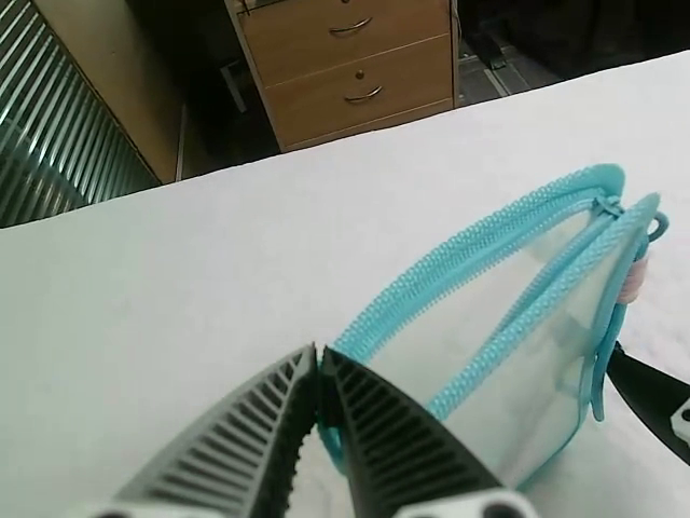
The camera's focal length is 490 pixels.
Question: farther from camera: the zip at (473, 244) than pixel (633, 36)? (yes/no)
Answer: No

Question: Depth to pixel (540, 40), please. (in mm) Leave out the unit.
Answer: 2454

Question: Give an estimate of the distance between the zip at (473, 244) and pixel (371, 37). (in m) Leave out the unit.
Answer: 1.530

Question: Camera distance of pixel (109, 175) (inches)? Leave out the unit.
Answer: 51.8

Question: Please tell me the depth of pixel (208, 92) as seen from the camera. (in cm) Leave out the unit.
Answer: 260.1

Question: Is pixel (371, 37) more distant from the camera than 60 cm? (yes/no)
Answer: Yes

